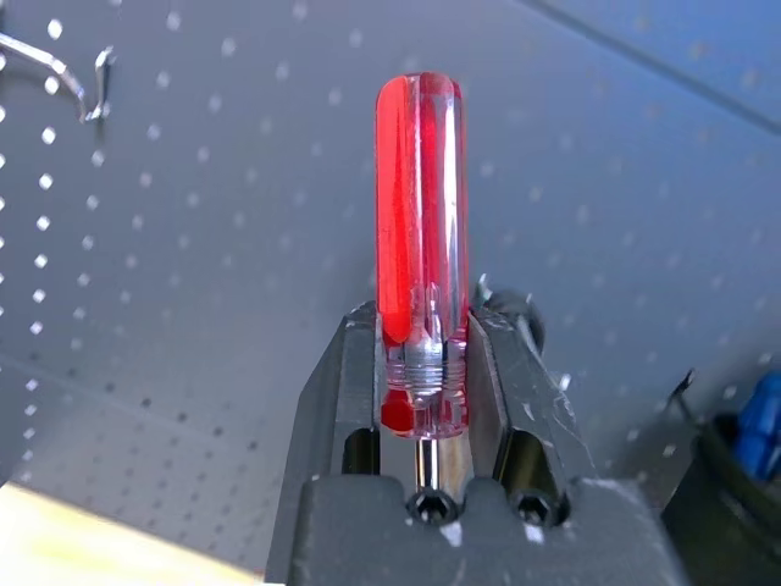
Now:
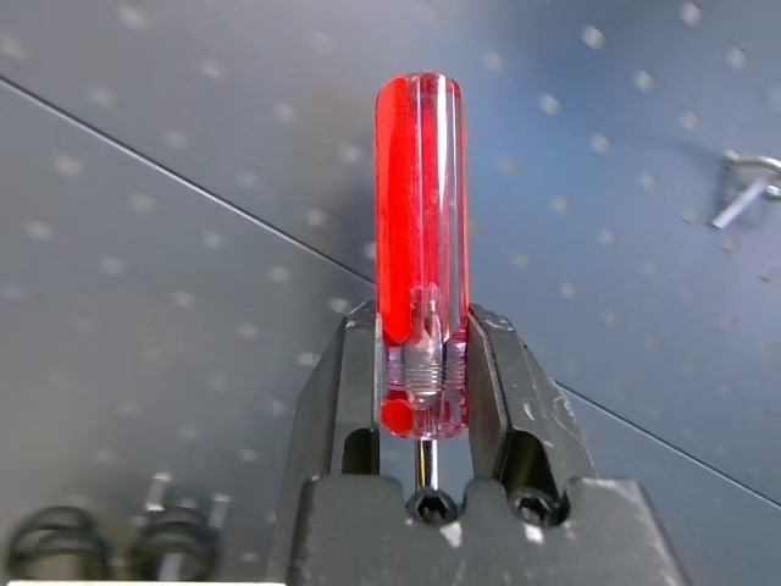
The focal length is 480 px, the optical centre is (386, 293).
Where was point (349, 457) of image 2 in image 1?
on the gripper
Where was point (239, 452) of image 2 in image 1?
[544, 249]
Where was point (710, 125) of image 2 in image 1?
out of view
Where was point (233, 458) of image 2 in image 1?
[539, 255]
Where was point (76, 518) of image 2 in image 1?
hidden
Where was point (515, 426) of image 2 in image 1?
on the gripper
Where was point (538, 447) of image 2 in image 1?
on the gripper
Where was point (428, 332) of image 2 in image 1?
moved
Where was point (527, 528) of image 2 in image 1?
on the gripper
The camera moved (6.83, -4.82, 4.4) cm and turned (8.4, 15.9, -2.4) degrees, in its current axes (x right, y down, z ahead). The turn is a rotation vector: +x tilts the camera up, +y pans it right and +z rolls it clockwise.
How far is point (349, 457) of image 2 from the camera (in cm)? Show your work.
Same point in image 1: it moves with the camera, so can't triangulate
Depth by eye ~ 7.4 cm
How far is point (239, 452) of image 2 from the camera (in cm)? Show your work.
Same point in image 1: (544, 249)
Lens distortion: small
Without the rotation = (544, 249) rotated by (-8.4, -15.9, 2.4) degrees = (405, 324)
Shift in x = 405 - 239 = 166 px
Pixels from centre = 405 - 386 = 19 px
Depth = (focal length * move right - pixels from centre * move ahead) / shift = (480 * 6.83 - 19 * 4.4) / 166 = (3278.4 - 83.6) / 166 = 3194.8 / 166 = 19.2 cm
